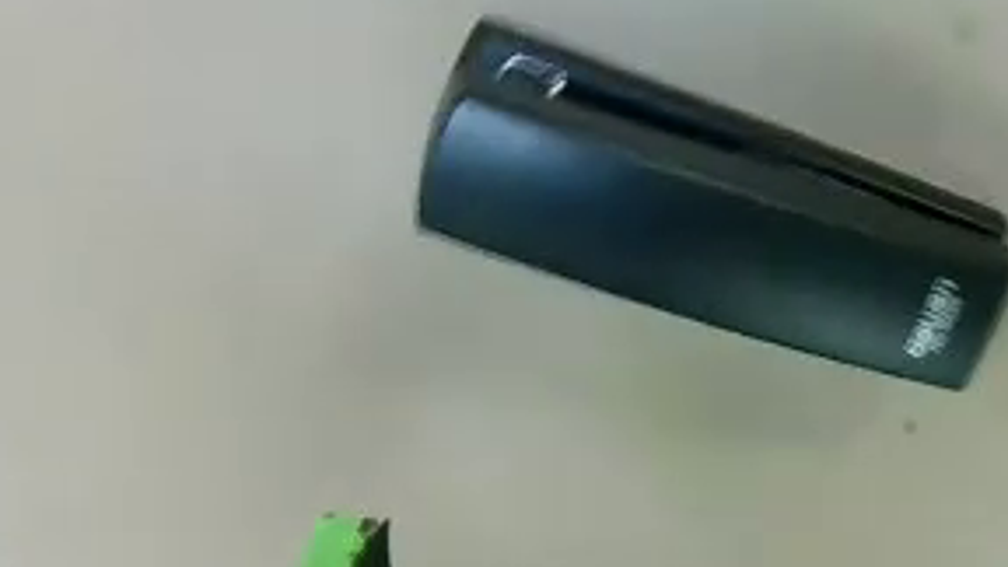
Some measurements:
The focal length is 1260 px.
What is the depth value of the black stapler at pixel (575, 166)? Answer in mm. No need to be exact.
=> 219
Before I go further, how long is the black stapler at pixel (575, 166)? Answer in mm. No need to be exact.
=> 110
